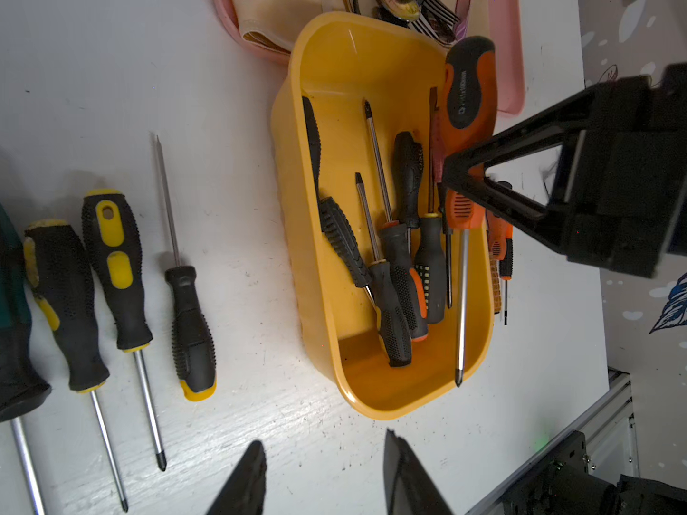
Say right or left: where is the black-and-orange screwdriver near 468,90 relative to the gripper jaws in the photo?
right

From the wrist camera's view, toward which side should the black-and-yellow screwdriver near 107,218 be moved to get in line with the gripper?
right

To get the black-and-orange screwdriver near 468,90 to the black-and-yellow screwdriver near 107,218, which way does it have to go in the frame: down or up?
down

